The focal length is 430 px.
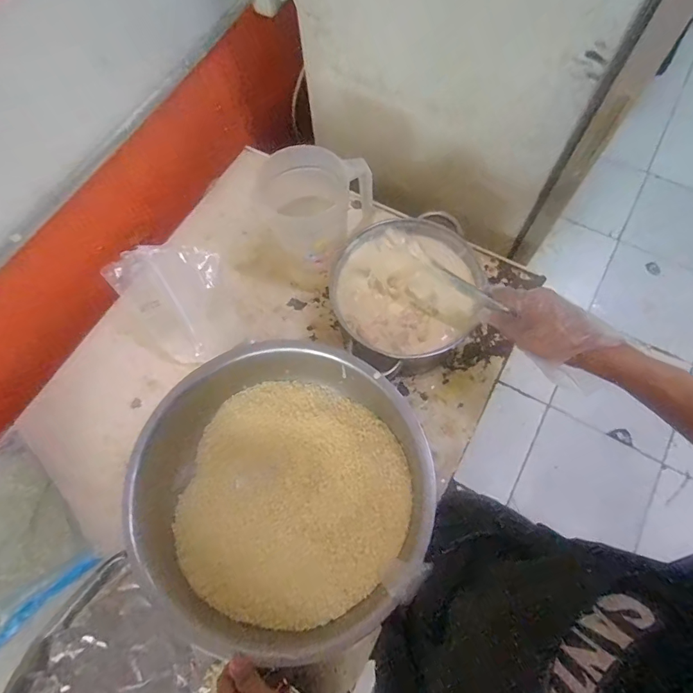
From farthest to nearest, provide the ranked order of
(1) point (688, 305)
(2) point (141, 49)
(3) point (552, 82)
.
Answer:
(1) point (688, 305) → (2) point (141, 49) → (3) point (552, 82)

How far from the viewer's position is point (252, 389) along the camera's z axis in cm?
68.0

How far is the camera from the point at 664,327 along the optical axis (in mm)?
1710

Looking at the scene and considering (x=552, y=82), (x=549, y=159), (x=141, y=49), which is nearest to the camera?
(x=552, y=82)

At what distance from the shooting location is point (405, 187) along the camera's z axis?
904mm

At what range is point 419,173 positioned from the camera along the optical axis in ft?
2.819

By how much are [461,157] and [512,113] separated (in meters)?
0.128

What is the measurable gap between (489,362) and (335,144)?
1.786 ft

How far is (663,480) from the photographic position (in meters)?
1.330

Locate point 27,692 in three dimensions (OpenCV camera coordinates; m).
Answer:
(-0.423, 0.459, 0.572)

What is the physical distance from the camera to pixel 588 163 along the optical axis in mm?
676

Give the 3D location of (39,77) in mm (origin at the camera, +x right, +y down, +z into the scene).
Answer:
(-469, -412, 660)

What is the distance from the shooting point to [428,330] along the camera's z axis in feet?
2.142

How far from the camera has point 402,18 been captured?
0.639 meters

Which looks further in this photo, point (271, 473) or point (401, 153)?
point (401, 153)

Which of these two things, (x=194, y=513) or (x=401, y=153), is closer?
(x=194, y=513)

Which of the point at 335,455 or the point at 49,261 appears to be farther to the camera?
the point at 49,261

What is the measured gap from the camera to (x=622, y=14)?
19.01 inches

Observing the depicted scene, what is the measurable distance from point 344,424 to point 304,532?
163 millimetres

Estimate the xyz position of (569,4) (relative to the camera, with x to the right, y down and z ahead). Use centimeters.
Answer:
(26.3, -40.3, 50.8)

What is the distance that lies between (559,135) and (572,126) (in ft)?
0.078

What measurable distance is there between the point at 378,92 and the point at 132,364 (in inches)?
25.30

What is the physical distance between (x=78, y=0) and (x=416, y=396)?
0.812m
